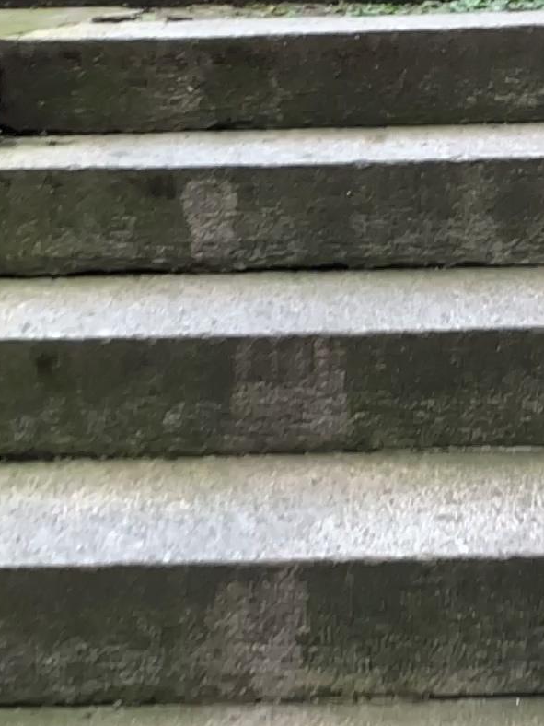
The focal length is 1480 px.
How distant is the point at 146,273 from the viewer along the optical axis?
226 cm

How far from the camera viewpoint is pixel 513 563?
1.75 metres

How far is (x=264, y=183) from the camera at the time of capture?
2298mm

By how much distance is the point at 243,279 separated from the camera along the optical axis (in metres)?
2.17

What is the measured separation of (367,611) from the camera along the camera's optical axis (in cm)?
176

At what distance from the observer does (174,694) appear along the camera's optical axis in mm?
1752

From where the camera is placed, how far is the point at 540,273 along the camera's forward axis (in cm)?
220

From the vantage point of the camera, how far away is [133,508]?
1.88 m

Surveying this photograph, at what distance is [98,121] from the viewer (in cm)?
248

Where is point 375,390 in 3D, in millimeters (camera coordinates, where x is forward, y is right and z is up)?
(2012, 139, -37)
